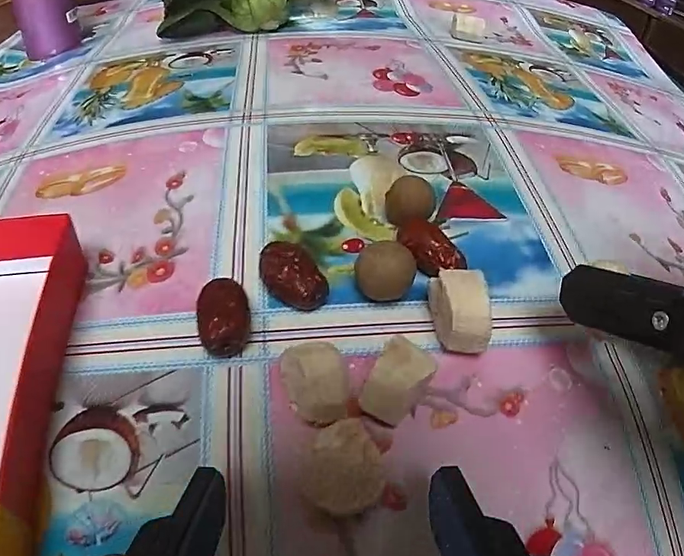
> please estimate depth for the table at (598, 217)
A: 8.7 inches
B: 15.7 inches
A
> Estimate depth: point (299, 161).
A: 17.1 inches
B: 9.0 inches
B
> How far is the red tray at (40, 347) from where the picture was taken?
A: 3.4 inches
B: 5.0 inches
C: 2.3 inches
B
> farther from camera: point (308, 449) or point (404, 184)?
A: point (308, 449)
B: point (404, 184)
B
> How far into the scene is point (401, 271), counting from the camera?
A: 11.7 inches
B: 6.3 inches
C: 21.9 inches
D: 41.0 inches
B
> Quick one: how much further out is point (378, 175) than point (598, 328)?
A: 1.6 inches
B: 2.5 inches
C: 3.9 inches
C
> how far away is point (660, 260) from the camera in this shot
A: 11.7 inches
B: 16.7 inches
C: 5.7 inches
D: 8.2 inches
D
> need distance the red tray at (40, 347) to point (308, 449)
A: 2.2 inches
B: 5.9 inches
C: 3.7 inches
C
